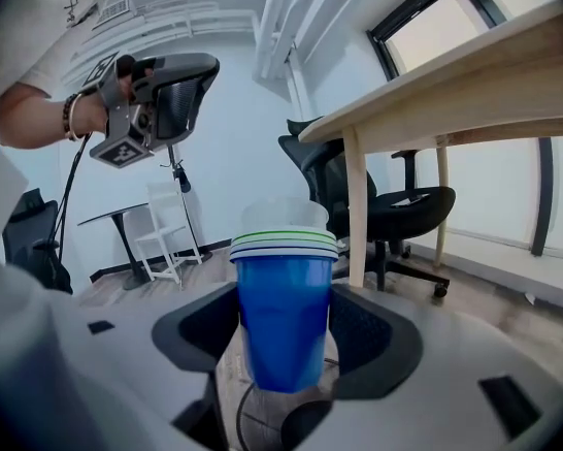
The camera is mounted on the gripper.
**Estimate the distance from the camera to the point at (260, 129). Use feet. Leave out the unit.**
5.2

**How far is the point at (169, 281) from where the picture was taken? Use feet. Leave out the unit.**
3.9

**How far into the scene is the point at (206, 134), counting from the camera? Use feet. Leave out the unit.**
4.7

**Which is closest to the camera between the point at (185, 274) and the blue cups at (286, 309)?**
blue cups at (286, 309)

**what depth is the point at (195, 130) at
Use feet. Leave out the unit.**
4.5

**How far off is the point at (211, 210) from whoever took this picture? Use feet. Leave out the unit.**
5.4

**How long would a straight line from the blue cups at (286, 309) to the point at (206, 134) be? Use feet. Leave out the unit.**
6.2

